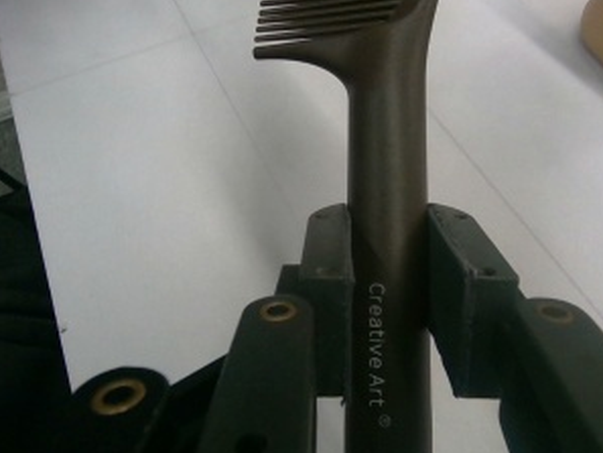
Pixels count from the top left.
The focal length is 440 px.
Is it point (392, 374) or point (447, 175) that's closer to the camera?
Point (392, 374).
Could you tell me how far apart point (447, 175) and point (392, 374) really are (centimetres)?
~15 cm.
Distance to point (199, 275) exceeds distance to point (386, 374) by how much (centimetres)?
~12 cm.
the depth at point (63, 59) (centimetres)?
~27 cm.
